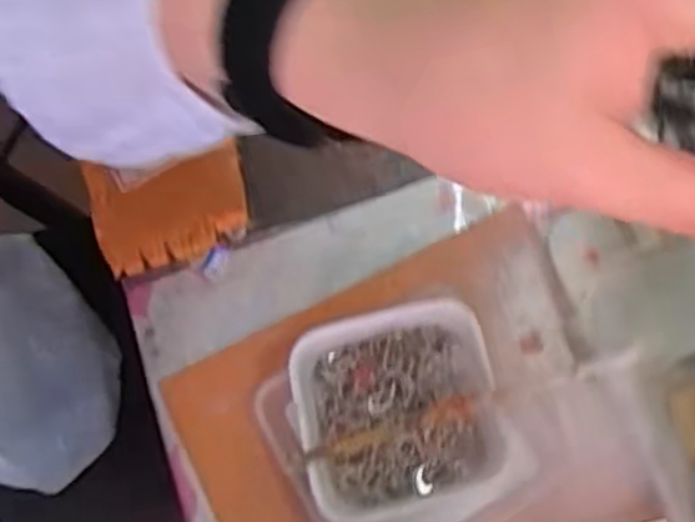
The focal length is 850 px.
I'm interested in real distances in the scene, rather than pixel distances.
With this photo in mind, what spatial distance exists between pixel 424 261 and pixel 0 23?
212 millimetres

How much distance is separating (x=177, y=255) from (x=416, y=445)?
0.146 meters

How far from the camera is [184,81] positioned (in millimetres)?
262

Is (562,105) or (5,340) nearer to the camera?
(562,105)

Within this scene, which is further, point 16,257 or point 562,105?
point 16,257

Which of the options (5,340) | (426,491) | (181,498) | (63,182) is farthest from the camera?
(63,182)

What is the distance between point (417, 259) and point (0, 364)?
0.209 metres

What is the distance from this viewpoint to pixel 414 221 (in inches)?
16.62

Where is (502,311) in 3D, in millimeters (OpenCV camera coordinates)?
(75, 25, 404)

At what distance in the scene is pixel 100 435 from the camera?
1.540 ft

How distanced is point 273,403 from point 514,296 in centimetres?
12.2

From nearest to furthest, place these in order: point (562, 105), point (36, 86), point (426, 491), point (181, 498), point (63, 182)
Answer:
1. point (562, 105)
2. point (36, 86)
3. point (426, 491)
4. point (181, 498)
5. point (63, 182)

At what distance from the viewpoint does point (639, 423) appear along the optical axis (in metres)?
0.363

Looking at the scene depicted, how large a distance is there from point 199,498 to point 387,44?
0.241 meters

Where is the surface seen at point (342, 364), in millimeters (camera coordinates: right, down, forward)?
(-1, 45, 380)

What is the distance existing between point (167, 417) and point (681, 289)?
236mm

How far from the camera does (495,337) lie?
1.320 ft

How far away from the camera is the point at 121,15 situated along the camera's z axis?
24.9 centimetres

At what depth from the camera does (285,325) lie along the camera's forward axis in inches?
15.93

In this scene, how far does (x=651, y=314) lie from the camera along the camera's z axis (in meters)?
0.367

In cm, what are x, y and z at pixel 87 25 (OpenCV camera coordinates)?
(-7.3, -6.7, 25.3)

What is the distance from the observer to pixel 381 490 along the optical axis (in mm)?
360

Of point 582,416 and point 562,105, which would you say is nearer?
point 562,105
